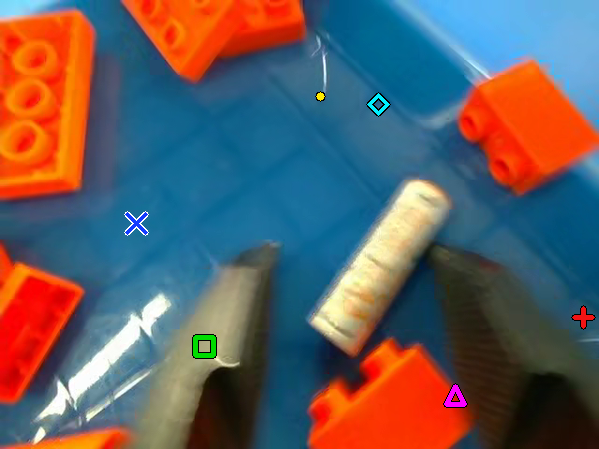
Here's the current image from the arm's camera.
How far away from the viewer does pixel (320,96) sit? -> Close to 122 millimetres.
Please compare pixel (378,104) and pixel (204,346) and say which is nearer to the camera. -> Pixel (204,346) is in front.
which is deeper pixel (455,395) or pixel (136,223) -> I think pixel (136,223).
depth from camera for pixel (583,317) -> Around 101 millimetres.
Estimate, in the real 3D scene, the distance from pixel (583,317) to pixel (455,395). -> Somewhere around 49 millimetres.
